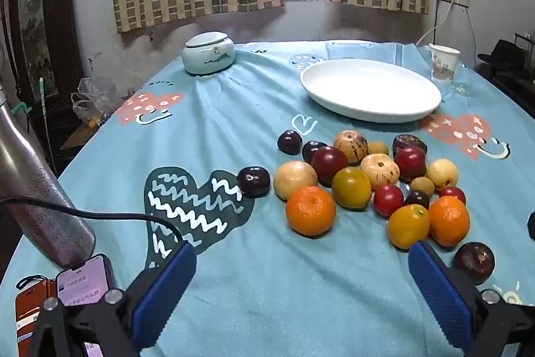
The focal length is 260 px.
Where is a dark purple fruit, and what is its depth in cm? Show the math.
Position in the image: (253, 178)
Opposite edges: (237, 182), (270, 182)
Apparent size = 270 − 237 = 33 px
True size ≈ 3.5 cm
Distance = focal length × true size ÷ apparent size = 260 × 3.5 ÷ 33 = 27.6 cm
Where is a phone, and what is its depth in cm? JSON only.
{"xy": [97, 274], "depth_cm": 17.4}
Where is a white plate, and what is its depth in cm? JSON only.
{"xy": [356, 88], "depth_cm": 47.6}
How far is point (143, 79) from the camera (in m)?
1.214
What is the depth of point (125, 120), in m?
0.405
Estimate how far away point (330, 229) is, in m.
0.239
